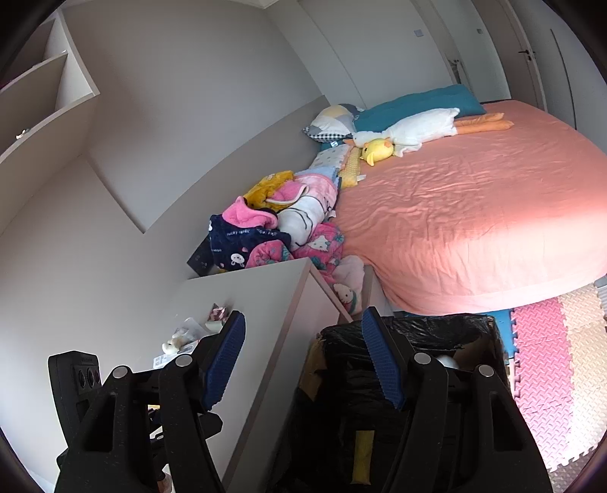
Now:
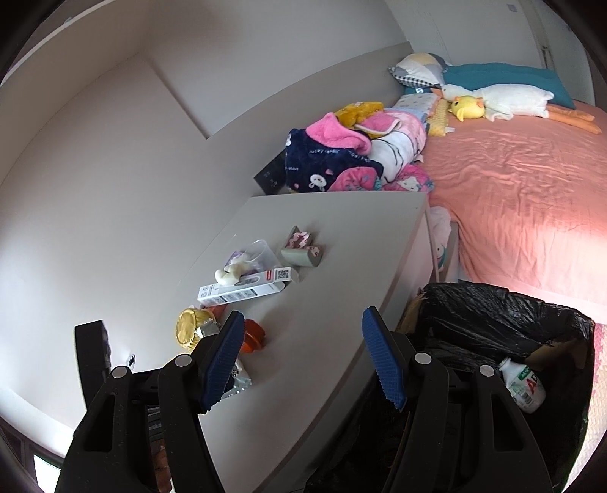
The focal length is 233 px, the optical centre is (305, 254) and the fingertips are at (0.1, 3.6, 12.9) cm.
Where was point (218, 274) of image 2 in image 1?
[164, 347]
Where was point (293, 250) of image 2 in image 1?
[213, 322]
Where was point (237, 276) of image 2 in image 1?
[177, 347]
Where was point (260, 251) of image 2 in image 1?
[191, 326]
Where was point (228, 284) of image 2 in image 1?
[172, 353]
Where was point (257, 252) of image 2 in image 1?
[189, 327]
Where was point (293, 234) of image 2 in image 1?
[213, 310]
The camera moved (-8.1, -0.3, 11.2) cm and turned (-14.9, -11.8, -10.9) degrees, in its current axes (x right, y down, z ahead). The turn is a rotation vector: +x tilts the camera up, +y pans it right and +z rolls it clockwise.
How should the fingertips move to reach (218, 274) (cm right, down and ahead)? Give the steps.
Match in image 1: (164, 347)
Lens distortion: too large to triangulate
Estimated depth ≈ 33.4 cm
Right of the camera ≈ -13.1 cm
Down from the camera ≈ 3.0 cm
From the fingertips = (right, down, depth) - fingertips = (-13.1, 3.0, 33.4) - (0.1, 3.6, 12.9) = (-13.2, -0.6, 20.5) cm
Would the fingertips close on that exact spot? no
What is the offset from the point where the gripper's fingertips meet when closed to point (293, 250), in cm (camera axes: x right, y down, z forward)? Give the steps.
Match in image 1: (213, 322)
Lens distortion: too large to triangulate
Estimated depth ≈ 33.1 cm
Right of the camera = (x - centre x) * depth / focal length = (293 - 305) * 33.1 / 233 = -1.7 cm
Down from the camera = (y - centre y) * depth / focal length = (250 - 254) * 33.1 / 233 = -0.6 cm
From the fingertips = (right, down, depth) - fingertips = (-1.7, -0.6, 33.1) - (0.1, 3.6, 12.9) = (-1.8, -4.2, 20.2) cm
Would the fingertips close on that exact spot? no
